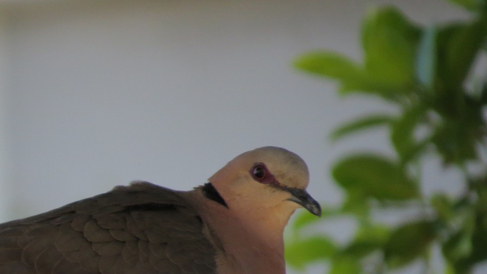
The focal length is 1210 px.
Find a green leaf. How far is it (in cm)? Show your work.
Location: (374, 177)
Edges: (334, 166), (418, 190)
Size in pixels = √((418 - 334)² + (190 - 166)²) = 87 px
Real size ≈ 5.5 cm
Depth = focal length × real size / size in pixels = 1210 × 5.5 / 87 = 76.5 cm
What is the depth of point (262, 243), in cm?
75.8
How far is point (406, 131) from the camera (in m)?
0.743
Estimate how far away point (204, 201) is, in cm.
78.4
